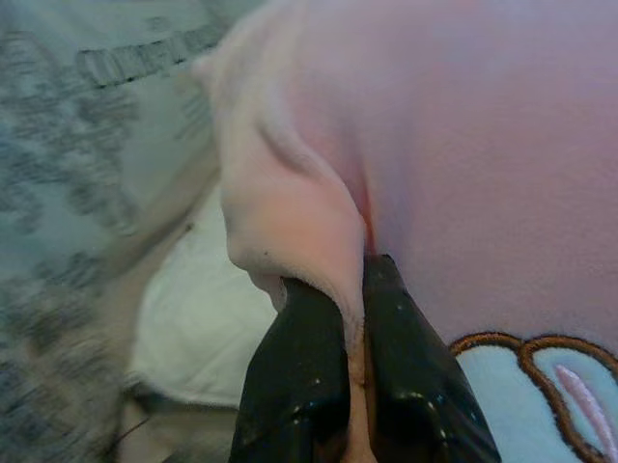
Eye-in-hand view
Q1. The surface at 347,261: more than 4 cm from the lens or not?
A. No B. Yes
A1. B

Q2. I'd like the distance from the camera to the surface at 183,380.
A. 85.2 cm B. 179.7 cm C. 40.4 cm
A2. C

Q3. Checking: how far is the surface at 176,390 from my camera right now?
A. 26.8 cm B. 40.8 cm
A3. B

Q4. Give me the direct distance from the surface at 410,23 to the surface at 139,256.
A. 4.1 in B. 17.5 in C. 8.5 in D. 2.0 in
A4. B

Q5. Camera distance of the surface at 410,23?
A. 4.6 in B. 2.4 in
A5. A

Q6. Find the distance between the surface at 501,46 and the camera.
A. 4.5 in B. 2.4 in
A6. A

